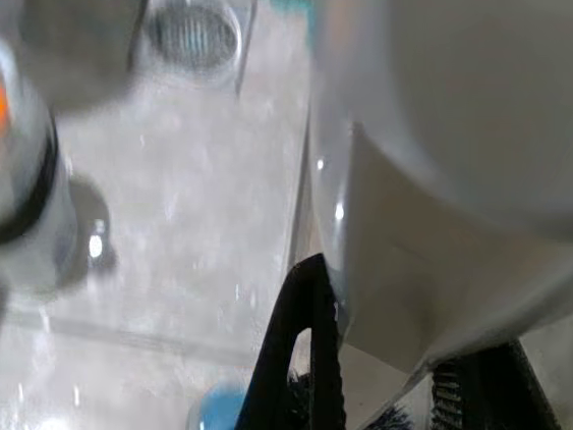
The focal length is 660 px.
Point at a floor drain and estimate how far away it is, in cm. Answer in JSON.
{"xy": [190, 30], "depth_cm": 61.2}
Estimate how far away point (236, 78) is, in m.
0.613
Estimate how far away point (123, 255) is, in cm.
55.0
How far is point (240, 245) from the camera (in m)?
0.579
